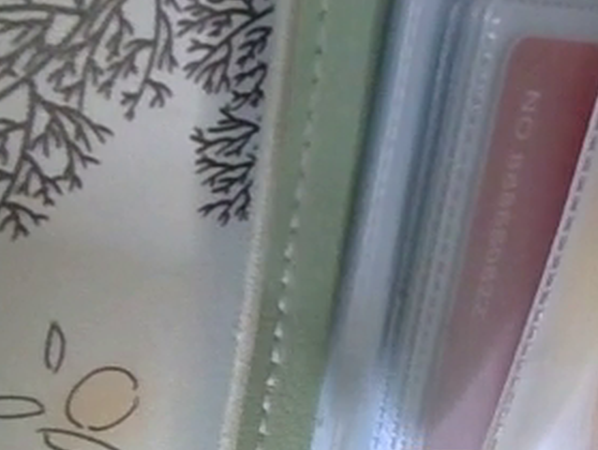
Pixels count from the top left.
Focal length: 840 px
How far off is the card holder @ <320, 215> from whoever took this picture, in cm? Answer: 8.9 centimetres, roughly.
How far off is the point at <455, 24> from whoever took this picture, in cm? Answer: 8.3 centimetres, roughly.
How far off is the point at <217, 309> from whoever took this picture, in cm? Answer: 9.1 centimetres, roughly.
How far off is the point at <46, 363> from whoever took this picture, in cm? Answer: 8.3 centimetres, roughly.
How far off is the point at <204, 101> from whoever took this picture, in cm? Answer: 8.2 centimetres, roughly.
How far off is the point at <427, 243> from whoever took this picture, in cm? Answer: 9.2 centimetres, roughly.
